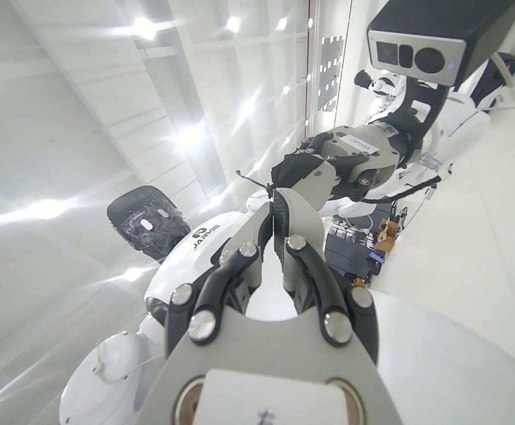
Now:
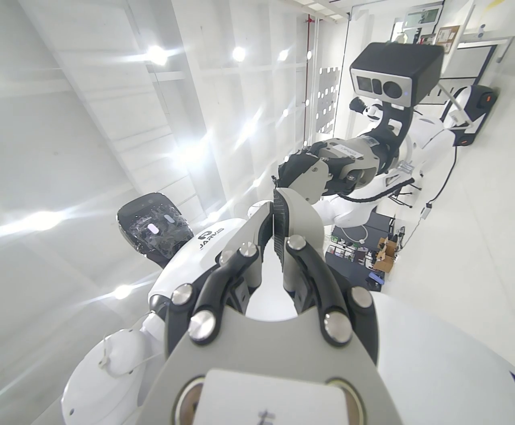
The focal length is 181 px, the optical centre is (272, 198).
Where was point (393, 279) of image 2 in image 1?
[393, 259]
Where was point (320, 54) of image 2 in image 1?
[323, 21]
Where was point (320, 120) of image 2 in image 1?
[322, 97]
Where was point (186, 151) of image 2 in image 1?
[184, 135]
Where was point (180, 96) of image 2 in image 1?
[172, 75]
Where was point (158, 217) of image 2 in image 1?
[151, 212]
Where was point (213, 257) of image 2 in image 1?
[209, 256]
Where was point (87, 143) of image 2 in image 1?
[81, 130]
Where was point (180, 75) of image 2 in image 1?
[171, 51]
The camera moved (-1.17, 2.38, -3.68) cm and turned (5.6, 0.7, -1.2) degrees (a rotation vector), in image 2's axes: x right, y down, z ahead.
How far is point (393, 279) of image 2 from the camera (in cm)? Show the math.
Same point in image 1: (393, 259)
Lens distortion: small
Without the rotation = (393, 259) rotated by (-5.6, -0.7, 1.2) degrees = (393, 281)
Shift in y = 281 − 279 = 2 px, too small to triangulate
Depth ≈ 354.3 cm
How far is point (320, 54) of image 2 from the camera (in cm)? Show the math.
Same point in image 1: (323, 21)
Lens distortion: small
Without the rotation = (323, 21) rotated by (-5.6, -0.7, 1.2) degrees = (320, 54)
Shift in x = 320 − 320 = 0 px, too small to triangulate
Depth ≈ 641.1 cm
